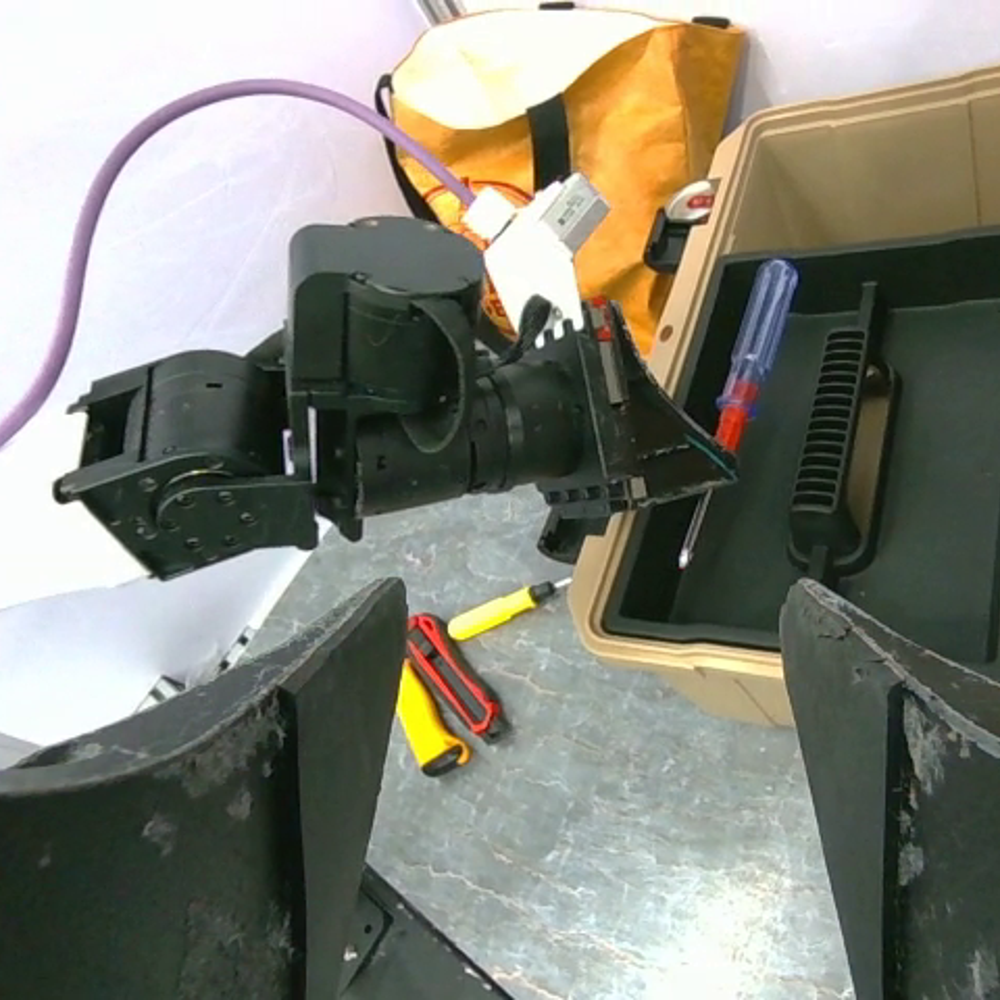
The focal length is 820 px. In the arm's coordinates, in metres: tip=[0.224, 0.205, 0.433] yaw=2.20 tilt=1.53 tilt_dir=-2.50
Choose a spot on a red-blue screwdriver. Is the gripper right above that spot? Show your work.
Red-blue screwdriver: at (776, 282)
Spot straight below the gripper: (904, 939)
Gap right in the picture ≈ 0.029 m (measured in the arm's xy plane; from this camera angle, the point appears left of the landing spot)
Gap up in the picture ≈ 0.296 m
Picture right, in the arm's axes = (cos(yaw), sin(yaw)) = (cos(2.20), sin(2.20)) = (-0.589, 0.808)
Picture up, in the arm's axes = (-sin(yaw), cos(yaw)) = (-0.808, -0.589)
Move = gap right * picture right + gap up * picture up = 0.029 * (-0.589, 0.808) + 0.296 * (-0.808, -0.589) = (-0.256, -0.151) m
New position = tip + move = (0.224, 0.205) + (-0.256, -0.151) = (-0.032, 0.054) m
Length of the move = sqrt((-0.256)^2 + (-0.151)^2) = 0.297 m
Lined up (within 0.02 m)? 0.297 >= 0.02, so no
